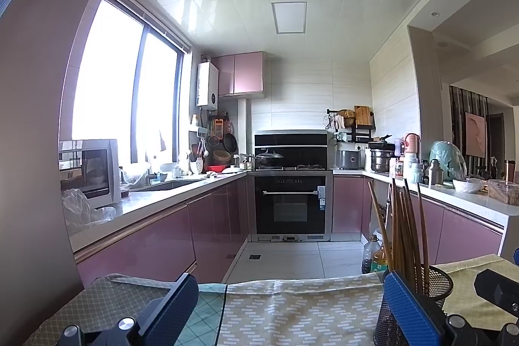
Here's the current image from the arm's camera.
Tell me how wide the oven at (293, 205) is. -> Somewhere near 82.5 centimeters.
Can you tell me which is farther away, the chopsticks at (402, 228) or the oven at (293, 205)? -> The oven.
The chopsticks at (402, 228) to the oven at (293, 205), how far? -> It's about 218.9 centimeters.
